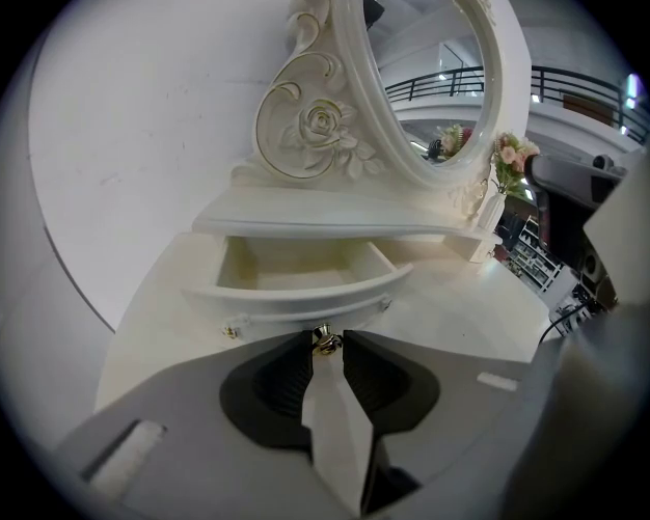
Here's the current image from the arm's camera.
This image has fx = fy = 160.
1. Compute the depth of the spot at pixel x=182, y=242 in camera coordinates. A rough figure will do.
It's about 22 cm away.
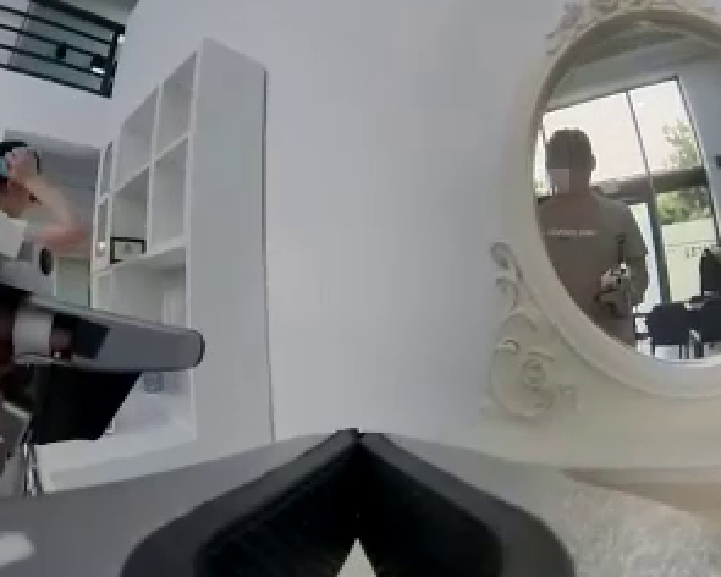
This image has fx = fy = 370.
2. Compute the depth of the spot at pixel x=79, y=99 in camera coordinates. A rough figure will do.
It's about 240 cm away.
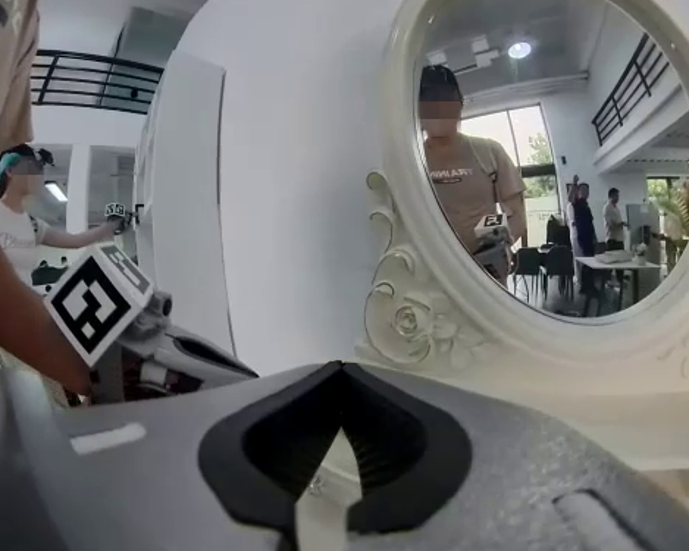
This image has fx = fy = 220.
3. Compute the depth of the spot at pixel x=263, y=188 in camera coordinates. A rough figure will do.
It's about 57 cm away.
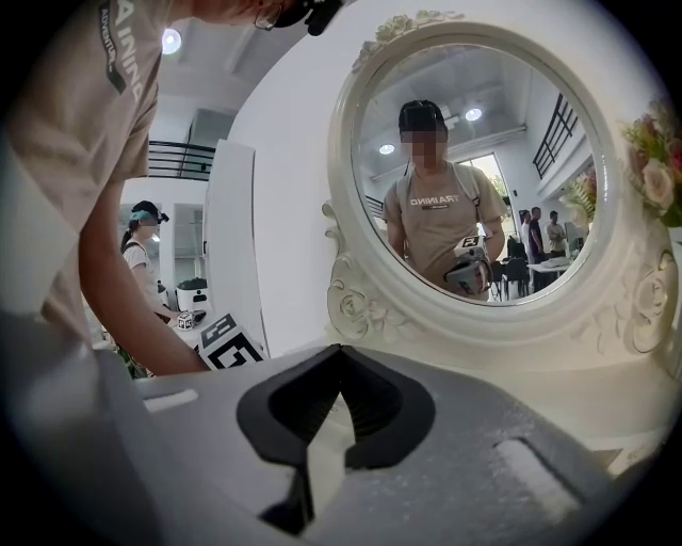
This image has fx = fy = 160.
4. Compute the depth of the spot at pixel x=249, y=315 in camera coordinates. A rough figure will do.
It's about 82 cm away.
